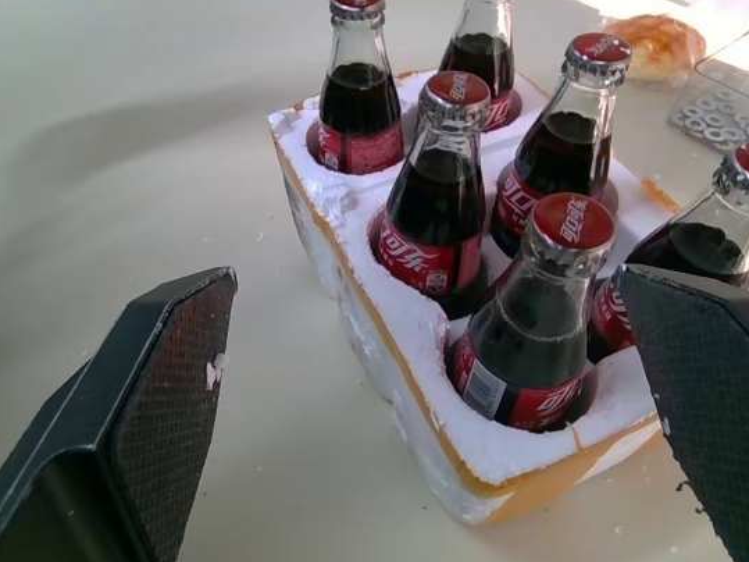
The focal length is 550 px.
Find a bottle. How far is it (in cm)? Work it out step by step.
Location: (359, 132)
Endpoints: (325, 79), (392, 79)
Size in pixels = 392 - 325 = 67 px
Real size ≈ 3.6 cm
Depth = focal length · real size / size in pixels = 550 · 3.6 / 67 = 29.6 cm
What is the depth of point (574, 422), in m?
0.222
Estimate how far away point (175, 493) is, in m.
0.071
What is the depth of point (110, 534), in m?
0.062
